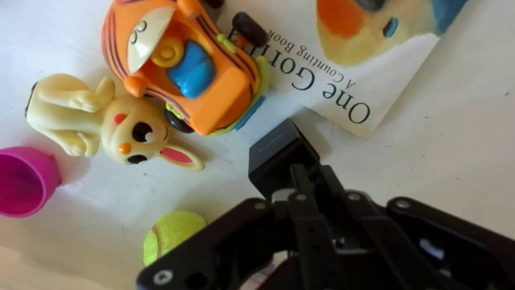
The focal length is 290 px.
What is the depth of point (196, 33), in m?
0.182
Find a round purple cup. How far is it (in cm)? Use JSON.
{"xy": [50, 169], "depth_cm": 25.0}
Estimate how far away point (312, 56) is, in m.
0.230
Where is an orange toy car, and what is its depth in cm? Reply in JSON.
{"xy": [215, 88], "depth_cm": 17.9}
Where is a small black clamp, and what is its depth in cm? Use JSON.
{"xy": [277, 149], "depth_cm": 21.1}
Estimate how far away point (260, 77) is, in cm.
19.9
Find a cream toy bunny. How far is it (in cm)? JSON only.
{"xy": [109, 125], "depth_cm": 21.4}
